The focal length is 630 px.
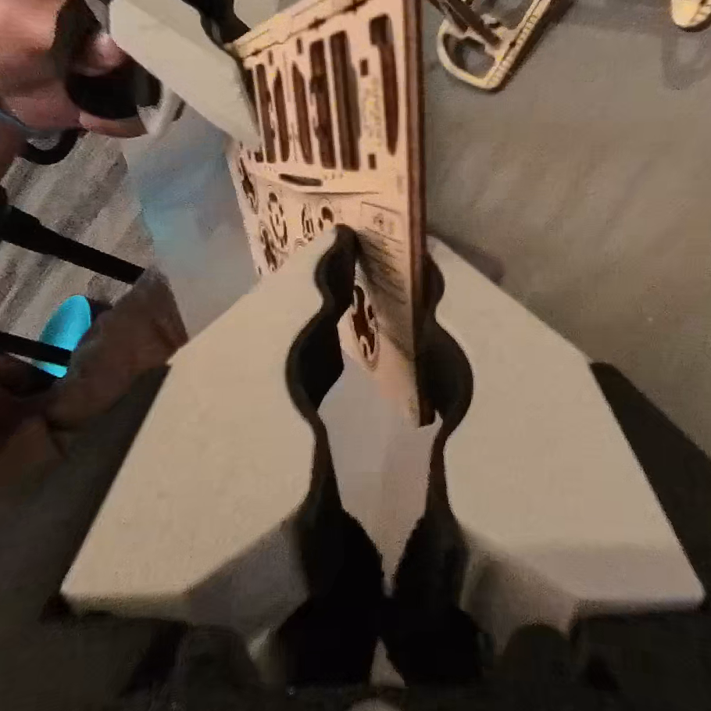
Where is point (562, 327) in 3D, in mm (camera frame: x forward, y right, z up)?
(173, 59, 9)

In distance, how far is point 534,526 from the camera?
0.072 meters

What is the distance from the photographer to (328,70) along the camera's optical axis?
0.450 ft

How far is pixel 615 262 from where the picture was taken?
0.548ft

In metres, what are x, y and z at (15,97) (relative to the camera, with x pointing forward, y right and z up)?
(0.299, -0.160, 0.124)

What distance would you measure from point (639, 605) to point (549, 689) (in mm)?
14

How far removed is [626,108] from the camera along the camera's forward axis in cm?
17.6

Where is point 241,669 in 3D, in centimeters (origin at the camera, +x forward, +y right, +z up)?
(6.1, -1.0, -2.8)

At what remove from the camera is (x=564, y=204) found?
0.183 meters

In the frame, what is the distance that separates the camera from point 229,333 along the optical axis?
103 mm

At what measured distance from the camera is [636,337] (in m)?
0.158

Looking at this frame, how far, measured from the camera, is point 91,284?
2046 millimetres

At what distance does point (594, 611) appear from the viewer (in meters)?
0.064
